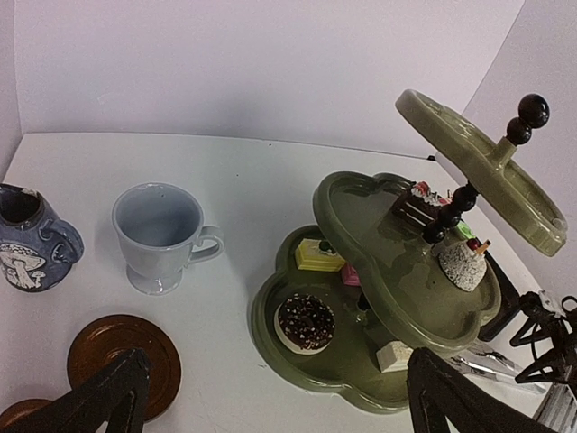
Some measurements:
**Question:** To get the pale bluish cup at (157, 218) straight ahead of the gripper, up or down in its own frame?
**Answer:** down

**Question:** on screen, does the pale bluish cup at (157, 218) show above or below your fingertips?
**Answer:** above

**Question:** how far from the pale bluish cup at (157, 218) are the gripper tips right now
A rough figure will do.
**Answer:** around 256 millimeters

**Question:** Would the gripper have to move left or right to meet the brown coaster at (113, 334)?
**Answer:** left

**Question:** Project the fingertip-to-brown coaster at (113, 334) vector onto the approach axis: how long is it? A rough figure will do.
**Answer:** around 113 millimeters

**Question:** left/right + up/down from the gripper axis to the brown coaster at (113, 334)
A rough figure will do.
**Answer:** left by 160 millimeters and down by 125 millimeters

